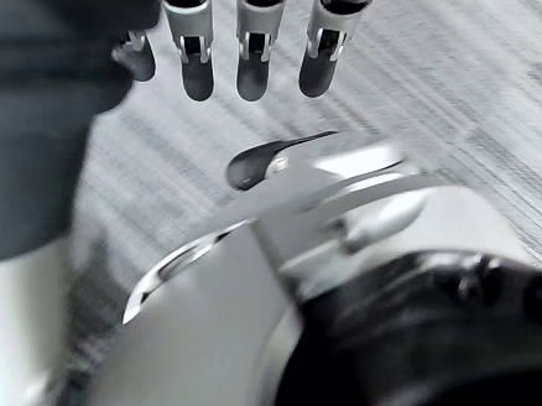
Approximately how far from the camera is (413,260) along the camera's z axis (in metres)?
0.130

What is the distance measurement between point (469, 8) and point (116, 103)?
67.3 centimetres

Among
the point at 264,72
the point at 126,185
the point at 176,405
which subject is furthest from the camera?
the point at 126,185

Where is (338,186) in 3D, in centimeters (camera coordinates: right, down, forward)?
(3.5, -0.9, 20.1)

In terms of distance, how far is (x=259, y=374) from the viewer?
97 millimetres

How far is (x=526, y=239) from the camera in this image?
0.609 m

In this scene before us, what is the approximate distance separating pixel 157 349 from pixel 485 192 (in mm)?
610

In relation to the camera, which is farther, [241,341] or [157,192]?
[157,192]

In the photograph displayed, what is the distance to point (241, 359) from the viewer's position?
10.0 cm

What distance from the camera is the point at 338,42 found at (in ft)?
0.477

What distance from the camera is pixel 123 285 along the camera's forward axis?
0.584 metres

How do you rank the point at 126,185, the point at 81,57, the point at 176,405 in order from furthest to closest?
the point at 126,185, the point at 176,405, the point at 81,57

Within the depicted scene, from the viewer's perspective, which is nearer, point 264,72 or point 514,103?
point 264,72

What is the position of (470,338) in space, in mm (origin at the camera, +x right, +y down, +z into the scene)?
(52, 35, 106)

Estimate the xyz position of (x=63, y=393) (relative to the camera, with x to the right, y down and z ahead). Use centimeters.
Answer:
(-4.9, 4.5, 8.6)

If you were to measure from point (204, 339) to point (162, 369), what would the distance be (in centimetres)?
1.4

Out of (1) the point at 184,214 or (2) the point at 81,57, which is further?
(1) the point at 184,214

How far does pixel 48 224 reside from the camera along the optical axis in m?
0.059

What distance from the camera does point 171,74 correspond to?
21.90 inches

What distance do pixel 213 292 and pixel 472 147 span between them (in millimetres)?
580

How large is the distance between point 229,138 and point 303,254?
0.454 m

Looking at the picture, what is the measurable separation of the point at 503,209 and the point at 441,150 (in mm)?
128

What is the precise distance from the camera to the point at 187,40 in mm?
146
